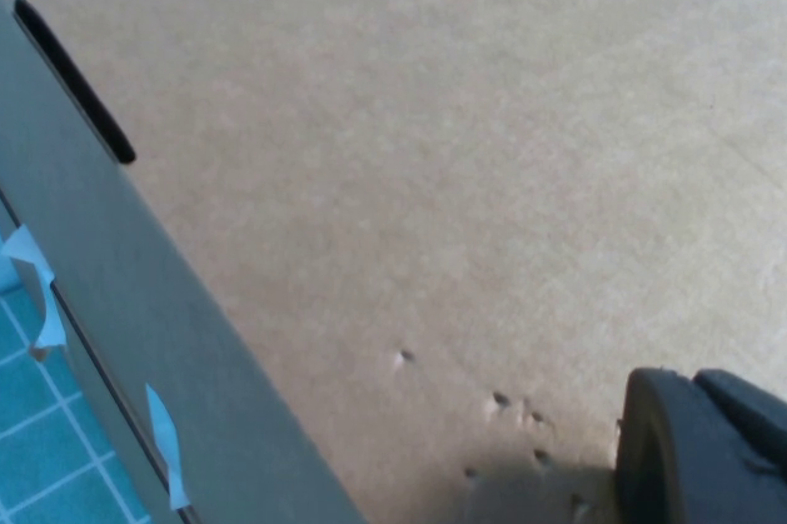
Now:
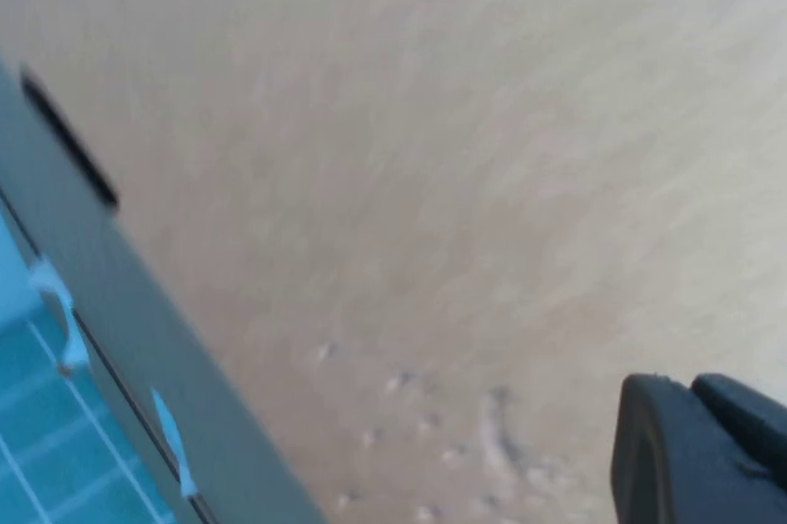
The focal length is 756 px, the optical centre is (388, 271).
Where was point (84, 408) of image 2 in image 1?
[55, 394]
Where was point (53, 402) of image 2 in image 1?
[20, 384]
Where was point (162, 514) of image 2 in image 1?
[137, 518]
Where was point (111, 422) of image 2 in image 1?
[85, 410]
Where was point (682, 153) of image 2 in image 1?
out of view
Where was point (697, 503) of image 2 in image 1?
on the gripper
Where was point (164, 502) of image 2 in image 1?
[139, 502]
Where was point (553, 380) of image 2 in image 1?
hidden
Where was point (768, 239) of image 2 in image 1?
out of view
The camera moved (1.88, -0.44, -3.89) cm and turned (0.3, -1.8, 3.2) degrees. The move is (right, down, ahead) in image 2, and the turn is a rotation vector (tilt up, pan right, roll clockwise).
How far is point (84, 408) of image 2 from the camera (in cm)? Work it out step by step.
In image 1: (55, 394)
Lens distortion: small
Without the rotation = (55, 394) rotated by (-0.3, 1.8, -3.2) degrees = (90, 414)
Disparity in x = 90 - 84 = 6 px, too small to triangulate
Depth ~ 44.5 cm
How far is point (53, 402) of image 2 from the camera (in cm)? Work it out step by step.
In image 1: (20, 384)
Lens distortion: small
Without the rotation = (20, 384) rotated by (-0.3, 1.8, -3.2) degrees = (55, 406)
Disparity in y = 406 - 402 = 4 px, too small to triangulate
Depth ~ 44.5 cm
